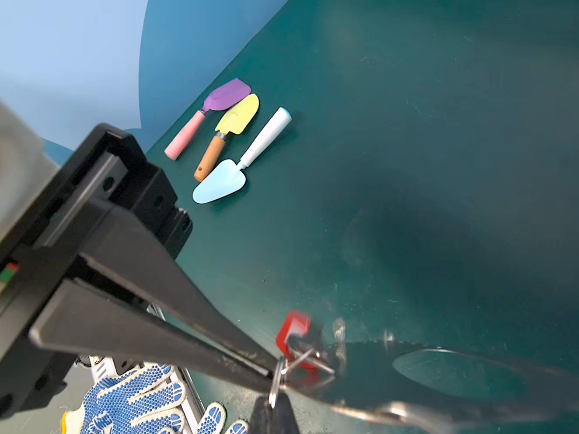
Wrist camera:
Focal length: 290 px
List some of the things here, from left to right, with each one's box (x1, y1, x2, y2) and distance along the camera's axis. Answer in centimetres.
1. purple spatula: [164, 78, 251, 160], 57.7 cm
2. yellow spatula: [194, 94, 259, 182], 54.0 cm

